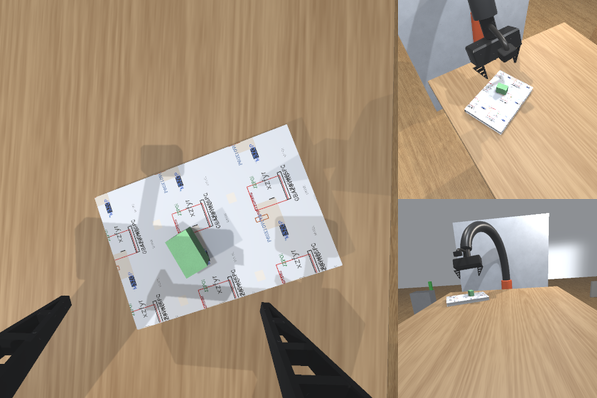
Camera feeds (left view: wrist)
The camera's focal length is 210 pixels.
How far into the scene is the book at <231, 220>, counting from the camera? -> 8.2 in
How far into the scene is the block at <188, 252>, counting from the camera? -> 7.1 in
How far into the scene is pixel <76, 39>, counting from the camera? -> 9.8 in
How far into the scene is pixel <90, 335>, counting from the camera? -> 9.3 in
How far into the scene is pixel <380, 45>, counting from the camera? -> 8.4 in
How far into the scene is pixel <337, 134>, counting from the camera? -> 8.5 in
